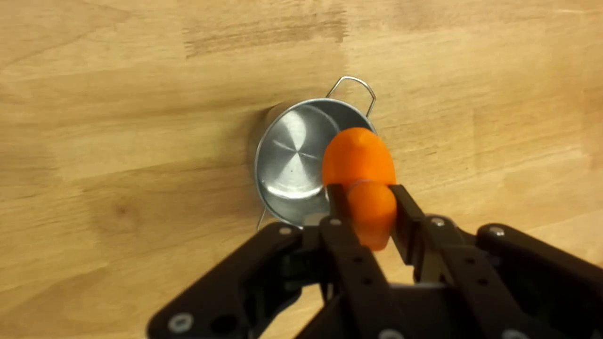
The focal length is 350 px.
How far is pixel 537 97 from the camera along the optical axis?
0.36m

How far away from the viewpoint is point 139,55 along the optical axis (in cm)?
25.9

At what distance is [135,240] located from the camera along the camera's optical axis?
289 millimetres

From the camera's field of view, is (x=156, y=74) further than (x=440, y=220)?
Yes

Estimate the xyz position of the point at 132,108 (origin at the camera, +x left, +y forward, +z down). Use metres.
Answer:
(0.131, 0.266, -0.049)

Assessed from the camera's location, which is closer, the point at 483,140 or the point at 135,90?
the point at 135,90

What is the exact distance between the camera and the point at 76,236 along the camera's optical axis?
277 millimetres

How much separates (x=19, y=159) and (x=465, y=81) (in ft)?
1.26

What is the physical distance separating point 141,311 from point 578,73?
19.49 inches

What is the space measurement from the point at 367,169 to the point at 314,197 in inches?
5.56

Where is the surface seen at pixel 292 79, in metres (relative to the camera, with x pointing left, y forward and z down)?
(0.008, 0.292, -0.078)

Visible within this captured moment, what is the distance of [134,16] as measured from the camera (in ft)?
0.83

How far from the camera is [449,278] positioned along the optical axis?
9.6cm

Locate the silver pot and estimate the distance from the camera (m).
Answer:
(291,174), 0.302 m

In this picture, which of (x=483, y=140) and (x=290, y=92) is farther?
(x=483, y=140)

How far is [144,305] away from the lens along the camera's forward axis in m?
0.30

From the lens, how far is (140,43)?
0.26m

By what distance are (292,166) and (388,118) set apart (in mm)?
102
